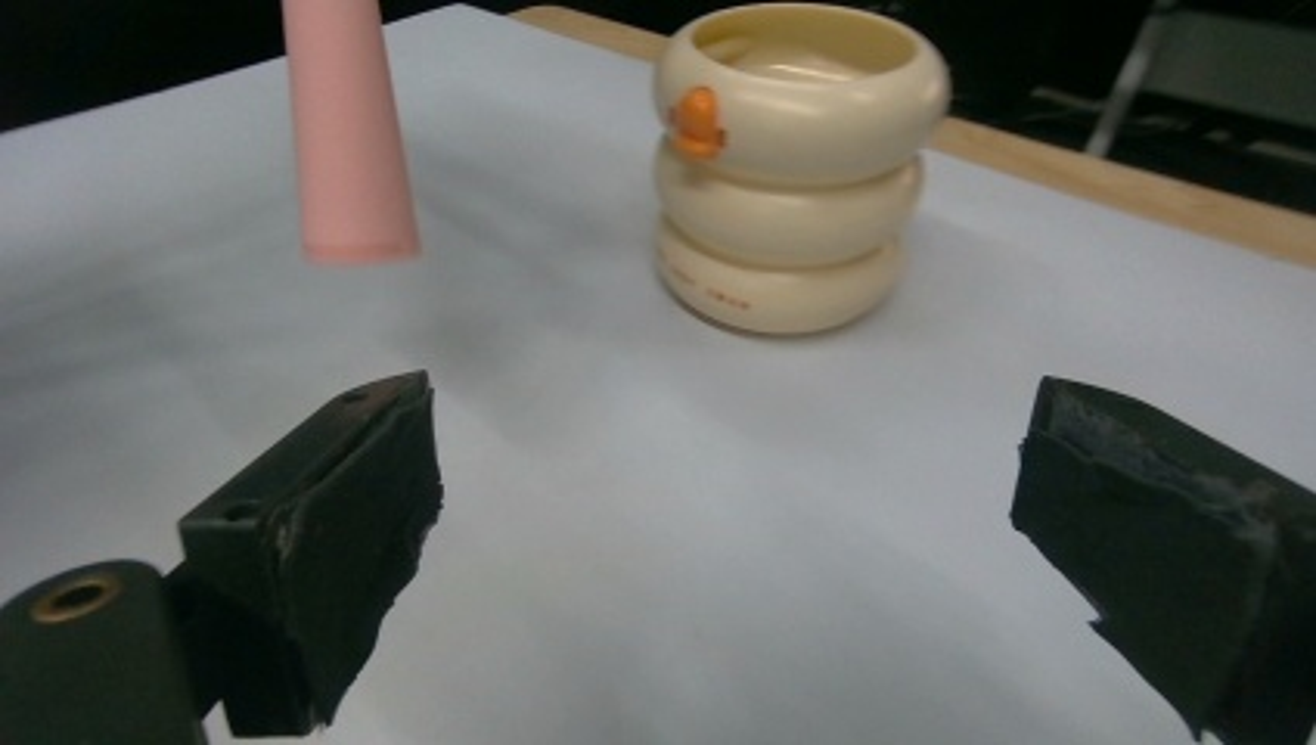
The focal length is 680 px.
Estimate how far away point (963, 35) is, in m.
1.630
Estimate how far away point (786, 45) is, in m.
0.266
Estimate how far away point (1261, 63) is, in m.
1.243
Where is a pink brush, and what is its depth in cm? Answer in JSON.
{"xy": [358, 215], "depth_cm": 16.8}
